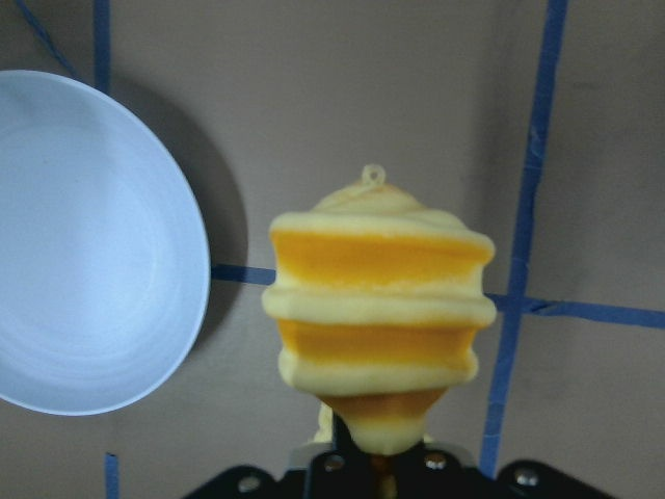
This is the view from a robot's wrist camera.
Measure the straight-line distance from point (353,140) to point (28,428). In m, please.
approx. 0.299 meters
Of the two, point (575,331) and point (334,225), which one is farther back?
point (575,331)
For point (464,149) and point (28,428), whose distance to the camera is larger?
point (28,428)
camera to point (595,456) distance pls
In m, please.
approx. 0.291 meters
